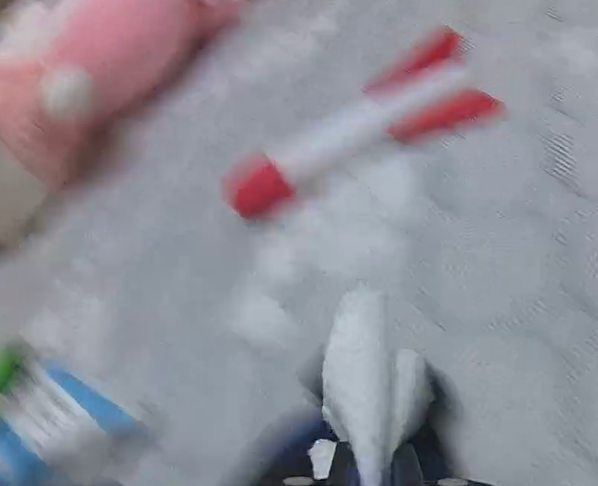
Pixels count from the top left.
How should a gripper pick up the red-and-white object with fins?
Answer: The gripper should close gently across the middle of its white shaft, keeping clear of the fins.
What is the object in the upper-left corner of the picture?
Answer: It appears to be a soft pink plush toy with some paler areas.
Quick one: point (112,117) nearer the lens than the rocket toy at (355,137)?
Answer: No.
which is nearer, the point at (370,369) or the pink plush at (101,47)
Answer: The point at (370,369).
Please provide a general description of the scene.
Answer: Several objects lie on a pale, textured fabric surface, and the image is blurred by motion. They include a toy-like item at the upper left, a finned item near the upper centre, and a partly visible item with blue, white and green areas at the lower left. A whitish, wrapped-looking form in front of something dark is visible at the bottom edge.
